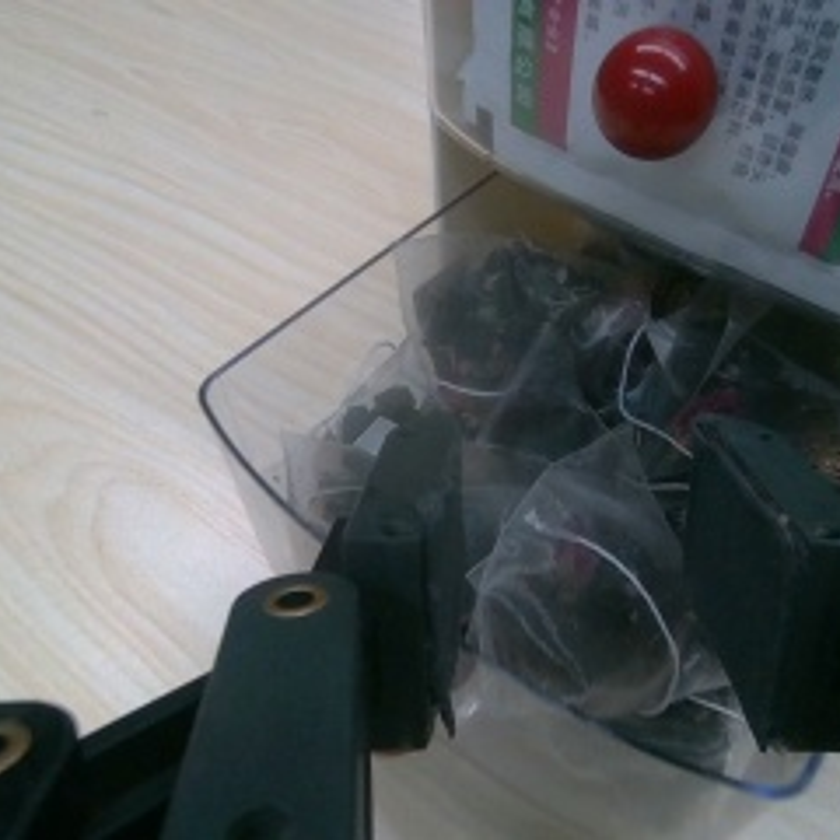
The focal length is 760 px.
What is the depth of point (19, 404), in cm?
24.3
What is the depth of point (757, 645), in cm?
7.9
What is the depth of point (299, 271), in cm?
28.8
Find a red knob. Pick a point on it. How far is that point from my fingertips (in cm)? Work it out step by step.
Where the fingertips would meet: at (566, 464), depth: about 11.2 cm
Red knob: at (652, 99), depth: about 10.1 cm
Forward = object depth - fingertip depth = 10.1 - 11.2 = -1.1 cm
Right of the fingertips: about 1.1 cm
Down from the fingertips: about -4.9 cm
Straight-line distance = sqrt(forward^2 + right^2 + down^2) = sqrt((-1.1)^2 + 1.1^2 + (-4.9)^2) = 5.1 cm
